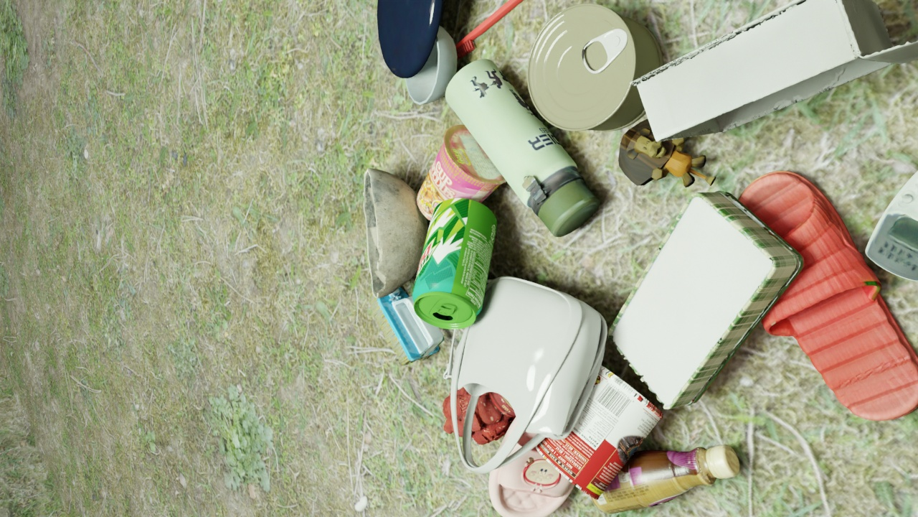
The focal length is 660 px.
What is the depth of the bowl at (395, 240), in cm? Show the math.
Endpoints: (373, 168), (384, 296)
True size: about 17.8 cm
Size in pixels = sqrt((384 - 373)^2 + (296 - 168)^2) = 128 px
Depth = focal length * true size / size in pixels = 660 * 17.8 / 128 = 91.8 cm
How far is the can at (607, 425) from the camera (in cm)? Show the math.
Endpoints: (634, 388), (565, 475)
True size: about 12.2 cm
Size in pixels = sqrt((634 - 565)^2 + (475 - 388)^2) = 111 px
Depth = focal length * true size / size in pixels = 660 * 12.2 / 111 = 72.5 cm
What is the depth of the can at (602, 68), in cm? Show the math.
Endpoints: (528, 63), (662, 63)
True size: about 14.4 cm
Size in pixels = 662 - 528 = 134 px
Depth = focal length * true size / size in pixels = 660 * 14.4 / 134 = 70.9 cm
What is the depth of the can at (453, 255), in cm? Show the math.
Endpoints: (471, 199), (441, 328)
True size: about 15.9 cm
Size in pixels = sqrt((471 - 441)^2 + (328 - 199)^2) = 132 px
Depth = focal length * true size / size in pixels = 660 * 15.9 / 132 = 79.5 cm
